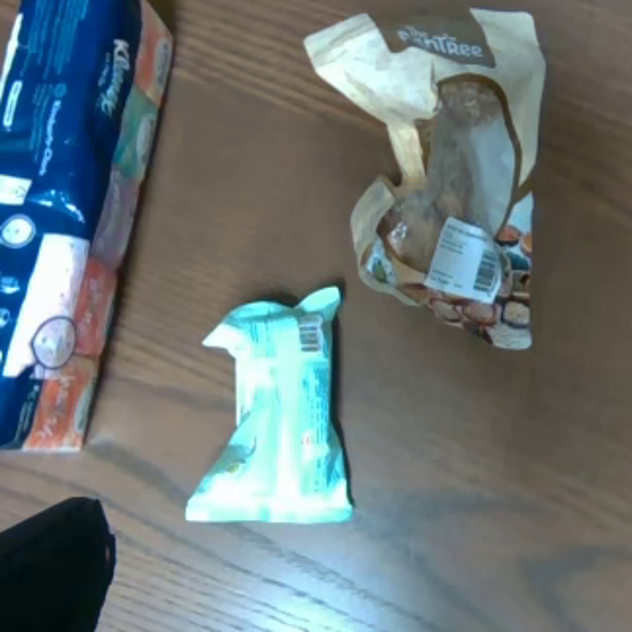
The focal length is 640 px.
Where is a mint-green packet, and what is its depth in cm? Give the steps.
Pixel: (274, 480)
Opposite edges: (269, 302), (269, 521)
Apparent size = 521 - 302 = 219 px
Actual size: about 11.7 cm
Distance = focal length * actual size / apparent size = 640 * 11.7 / 219 = 34.2 cm
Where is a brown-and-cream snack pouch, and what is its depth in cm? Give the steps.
Pixel: (443, 75)
Opposite edges: (424, 18), (424, 304)
Apparent size = 304 - 18 = 286 px
Actual size: about 17.1 cm
Distance = focal length * actual size / apparent size = 640 * 17.1 / 286 = 38.3 cm
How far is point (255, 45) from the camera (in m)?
0.414
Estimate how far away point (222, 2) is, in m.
0.420
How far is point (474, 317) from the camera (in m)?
0.367
